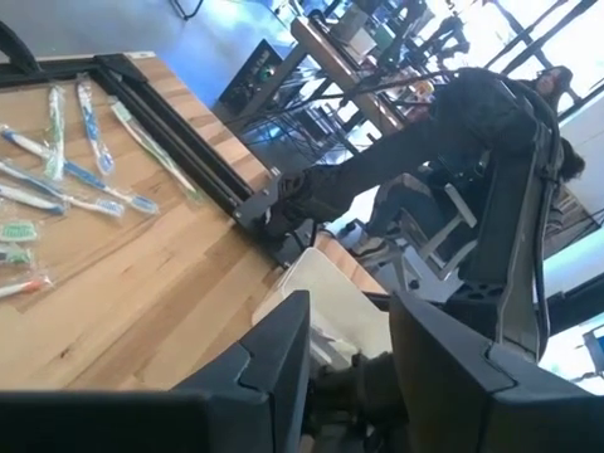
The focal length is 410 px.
What is the distance between the camera and the scattered toothbrushes located at (1, 189) (m)? Just the number.
Answer:
0.43
I want to know how far point (39, 321) is from the scattered toothbrushes located at (1, 189). [m] Just the number.
Answer:
0.15
Could you estimate how far point (400, 184) is from the camera (m)? Just the number.
Answer:
2.22
Find the depth of point (32, 279). [m] Just the number.
Answer:
0.40
Point (39, 321) is how far from the camera (m)? Just the number.
Answer:
0.38
Depth difference? point (274, 59) vs. point (444, 151). [m] Just the number.
Answer:
1.90
